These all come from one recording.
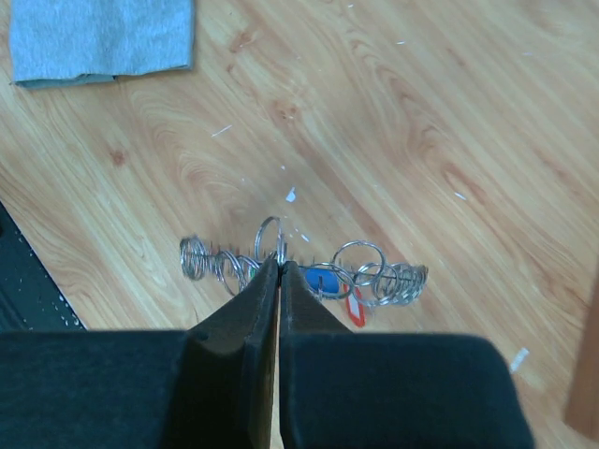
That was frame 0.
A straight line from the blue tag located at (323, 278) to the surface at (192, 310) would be 12.4 centimeters long.
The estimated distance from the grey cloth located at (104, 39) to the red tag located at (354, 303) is 34.4 centimeters.
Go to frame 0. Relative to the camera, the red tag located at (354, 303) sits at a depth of 33.1 centimeters.
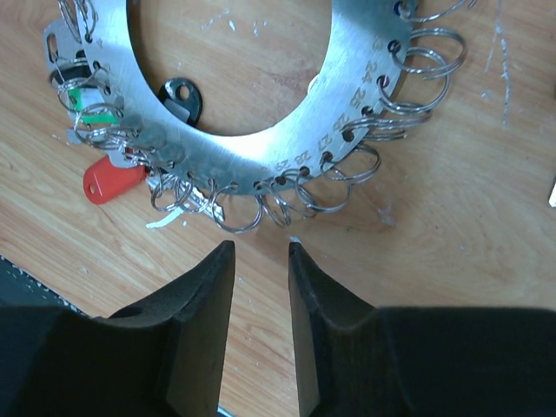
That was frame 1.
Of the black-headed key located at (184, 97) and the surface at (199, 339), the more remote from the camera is the black-headed key located at (184, 97).
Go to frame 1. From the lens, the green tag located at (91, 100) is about 16.4 centimeters away.
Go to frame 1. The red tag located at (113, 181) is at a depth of 17.8 centimeters.
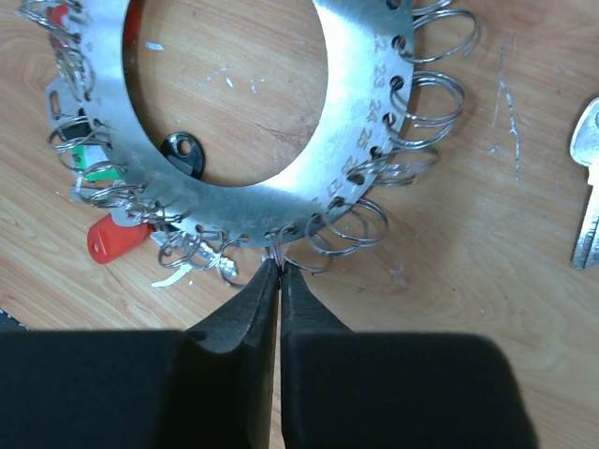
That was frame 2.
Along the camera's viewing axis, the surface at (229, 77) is 14.3 centimeters out.
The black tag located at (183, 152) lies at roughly 16.0 centimeters from the camera.
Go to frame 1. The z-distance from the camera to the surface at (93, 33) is 14.9 centimeters.
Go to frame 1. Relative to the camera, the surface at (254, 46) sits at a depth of 13.7 centimeters.
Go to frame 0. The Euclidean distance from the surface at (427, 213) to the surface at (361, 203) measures 6.4 centimeters.
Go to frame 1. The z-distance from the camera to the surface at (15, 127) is 20.0 centimeters.
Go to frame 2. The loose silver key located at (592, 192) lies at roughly 10.9 centimeters from the camera.
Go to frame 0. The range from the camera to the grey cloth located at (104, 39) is 34.4 centimeters.
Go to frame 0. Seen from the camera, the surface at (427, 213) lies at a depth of 34.2 centimeters.
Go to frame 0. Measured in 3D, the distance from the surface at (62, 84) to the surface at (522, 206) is 46.6 centimeters.
